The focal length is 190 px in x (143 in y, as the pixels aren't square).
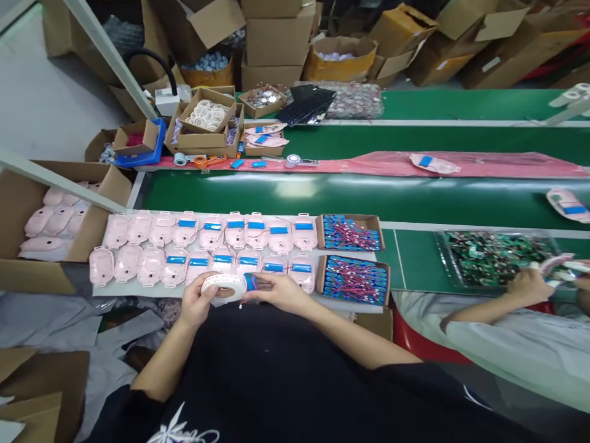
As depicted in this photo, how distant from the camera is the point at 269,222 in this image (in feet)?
2.63

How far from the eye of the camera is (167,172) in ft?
2.98

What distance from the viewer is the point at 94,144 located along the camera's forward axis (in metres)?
0.99

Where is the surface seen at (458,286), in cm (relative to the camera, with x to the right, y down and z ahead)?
(58.5, 32.7, 95.2)

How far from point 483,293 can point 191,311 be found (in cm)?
108.1

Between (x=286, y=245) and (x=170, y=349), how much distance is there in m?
0.56

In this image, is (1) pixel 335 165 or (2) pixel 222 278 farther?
(1) pixel 335 165

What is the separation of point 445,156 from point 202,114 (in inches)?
45.98

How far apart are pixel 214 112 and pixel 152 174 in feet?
1.69

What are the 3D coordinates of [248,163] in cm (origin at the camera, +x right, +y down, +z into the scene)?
(-22.2, -36.9, 91.0)

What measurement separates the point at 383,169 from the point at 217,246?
88.4 centimetres

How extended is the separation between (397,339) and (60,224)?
1.88 m

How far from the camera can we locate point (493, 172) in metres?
1.17

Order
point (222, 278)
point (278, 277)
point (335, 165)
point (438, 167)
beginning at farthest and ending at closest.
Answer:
point (438, 167) → point (335, 165) → point (278, 277) → point (222, 278)

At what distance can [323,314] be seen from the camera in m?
0.38

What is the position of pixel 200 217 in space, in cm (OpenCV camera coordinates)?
(-39.4, -2.1, 74.4)

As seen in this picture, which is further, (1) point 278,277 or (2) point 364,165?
(2) point 364,165

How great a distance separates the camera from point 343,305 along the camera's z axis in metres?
0.76

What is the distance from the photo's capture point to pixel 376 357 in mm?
376

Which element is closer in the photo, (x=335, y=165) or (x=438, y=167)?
(x=335, y=165)

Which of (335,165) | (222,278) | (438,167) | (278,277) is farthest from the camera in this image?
(438,167)

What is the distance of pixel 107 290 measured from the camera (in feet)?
1.90

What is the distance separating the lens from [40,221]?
622 mm
